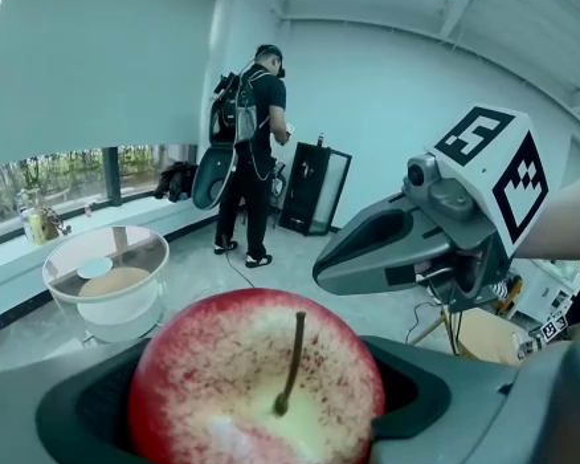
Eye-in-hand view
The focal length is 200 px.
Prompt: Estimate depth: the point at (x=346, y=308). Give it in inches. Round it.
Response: 65 inches

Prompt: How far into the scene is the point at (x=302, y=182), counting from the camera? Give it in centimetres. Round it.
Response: 268 centimetres

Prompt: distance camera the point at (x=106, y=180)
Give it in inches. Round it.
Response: 51 inches

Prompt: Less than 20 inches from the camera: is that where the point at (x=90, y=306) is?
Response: no

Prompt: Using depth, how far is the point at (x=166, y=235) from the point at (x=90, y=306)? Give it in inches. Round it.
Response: 45 inches

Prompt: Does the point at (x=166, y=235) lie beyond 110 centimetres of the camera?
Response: yes

